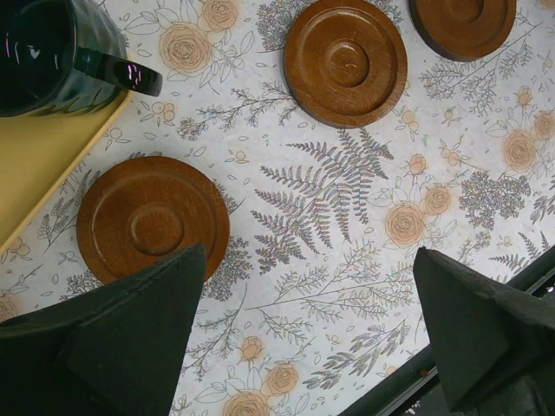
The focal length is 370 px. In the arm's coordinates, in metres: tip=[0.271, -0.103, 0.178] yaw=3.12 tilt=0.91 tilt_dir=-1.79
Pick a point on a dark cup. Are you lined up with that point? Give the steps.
Dark cup: at (36, 62)
Going straight down, the gripper lands at: (262, 235)
Error right in the image ≈ -0.158 m
Error up in the image ≈ 0.121 m
Image right, in the arm's axes = (cos(yaw), sin(yaw)) = (cos(3.12), sin(3.12)) = (-1.000, 0.022)
Image up, in the arm's axes = (-sin(yaw), cos(yaw)) = (-0.022, -1.000)
Move = error right × image right + error up × image up = -0.158 × (-1.000, 0.022) + 0.121 × (-0.022, -1.000) = (0.155, -0.124) m
New position = tip + move = (0.271, -0.103) + (0.155, -0.124) = (0.426, -0.227) m
Distance to move = √(0.155² + (-0.124)²) = 0.198 m
Lined up (within 0.02 m)? 0.198 ≥ 0.02, so no
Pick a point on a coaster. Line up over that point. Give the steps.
Coaster: at (345, 67)
Going straight down, the gripper lands at: (262, 235)
Error right in the image ≈ 0.069 m
Error up in the image ≈ 0.146 m
Image right, in the arm's axes = (cos(yaw), sin(yaw)) = (cos(3.12), sin(3.12)) = (-1.000, 0.022)
Image up, in the arm's axes = (-sin(yaw), cos(yaw)) = (-0.022, -1.000)
Move = error right × image right + error up × image up = 0.069 × (-1.000, 0.022) + 0.146 × (-0.022, -1.000) = (-0.072, -0.144) m
New position = tip + move = (0.271, -0.103) + (-0.072, -0.144) = (0.199, -0.247) m
Distance to move = √((-0.072)² + (-0.144)²) = 0.161 m
Already lined up (within 0.02 m)? 0.161 ≥ 0.02, so no
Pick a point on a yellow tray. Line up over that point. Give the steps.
Yellow tray: at (39, 146)
Going straight down, the gripper lands at: (262, 235)
Error right in the image ≈ -0.162 m
Error up in the image ≈ 0.066 m
Image right, in the arm's axes = (cos(yaw), sin(yaw)) = (cos(3.12), sin(3.12)) = (-1.000, 0.022)
Image up, in the arm's axes = (-sin(yaw), cos(yaw)) = (-0.022, -1.000)
Move = error right × image right + error up × image up = -0.162 × (-1.000, 0.022) + 0.066 × (-0.022, -1.000) = (0.161, -0.070) m
New position = tip + move = (0.271, -0.103) + (0.161, -0.070) = (0.432, -0.173) m
Distance to move = √(0.161² + (-0.070)²) = 0.176 m
Already lined up (within 0.02 m)? 0.176 ≥ 0.02, so no
